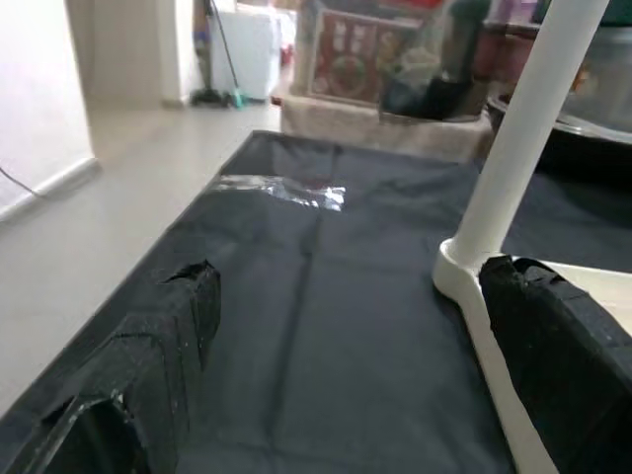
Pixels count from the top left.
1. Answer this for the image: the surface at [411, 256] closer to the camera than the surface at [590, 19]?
no
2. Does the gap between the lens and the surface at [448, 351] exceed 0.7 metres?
no
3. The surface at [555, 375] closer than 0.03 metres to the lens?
no
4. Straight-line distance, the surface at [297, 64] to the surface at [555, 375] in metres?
0.992
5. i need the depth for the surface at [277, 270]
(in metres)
0.354
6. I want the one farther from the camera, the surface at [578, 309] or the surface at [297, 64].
surface at [297, 64]
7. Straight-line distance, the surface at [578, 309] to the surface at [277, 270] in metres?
0.292
